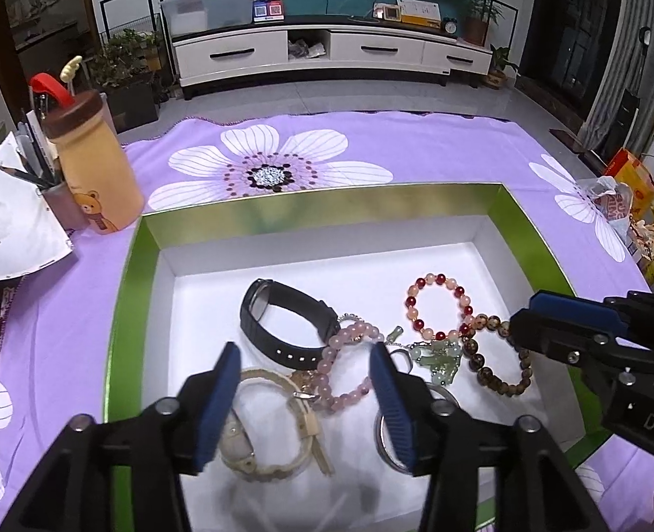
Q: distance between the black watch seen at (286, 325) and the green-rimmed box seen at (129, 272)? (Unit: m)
0.113 meters

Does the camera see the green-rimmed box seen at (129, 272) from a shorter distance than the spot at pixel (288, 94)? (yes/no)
Yes

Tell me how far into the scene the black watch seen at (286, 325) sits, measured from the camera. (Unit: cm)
21.5 centimeters

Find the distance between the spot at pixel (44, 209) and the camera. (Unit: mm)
207 millimeters

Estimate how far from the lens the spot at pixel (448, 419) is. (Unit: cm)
7.2 centimeters

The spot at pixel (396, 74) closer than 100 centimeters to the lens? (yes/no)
No

